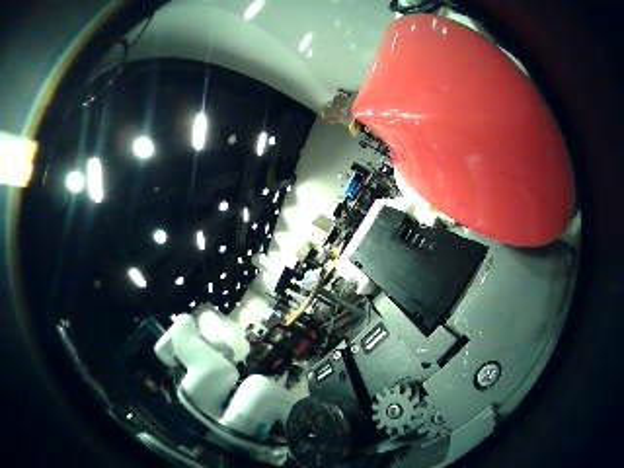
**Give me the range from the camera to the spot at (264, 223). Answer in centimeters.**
The spot at (264, 223) sits about 693.1 centimeters away.

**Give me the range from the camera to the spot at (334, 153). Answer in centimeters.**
The spot at (334, 153) sits about 556.1 centimeters away.

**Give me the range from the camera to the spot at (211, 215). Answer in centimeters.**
The spot at (211, 215) sits about 397.0 centimeters away.

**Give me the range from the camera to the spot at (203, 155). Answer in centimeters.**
The spot at (203, 155) sits about 276.6 centimeters away.

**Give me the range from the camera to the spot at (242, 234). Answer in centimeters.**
The spot at (242, 234) sits about 575.7 centimeters away.

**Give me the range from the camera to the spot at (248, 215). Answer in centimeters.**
The spot at (248, 215) sits about 543.6 centimeters away.

